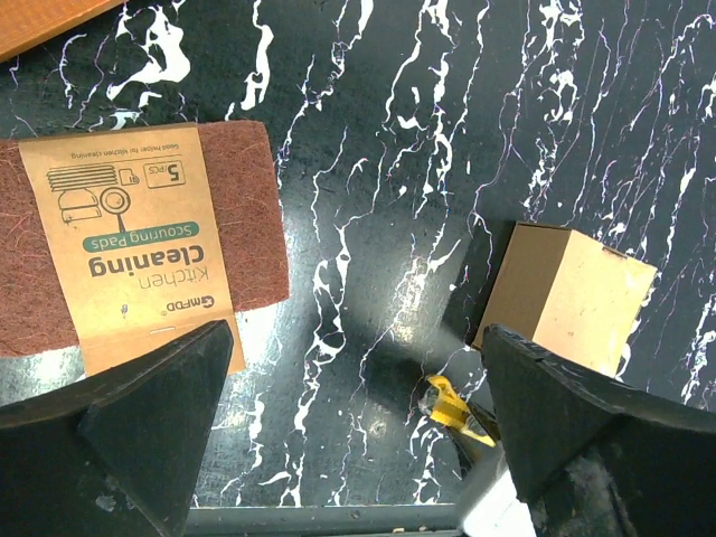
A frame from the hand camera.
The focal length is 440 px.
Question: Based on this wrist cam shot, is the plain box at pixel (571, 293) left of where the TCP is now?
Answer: No.

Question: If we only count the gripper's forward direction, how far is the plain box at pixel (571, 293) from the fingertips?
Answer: Around 11.6 centimeters.

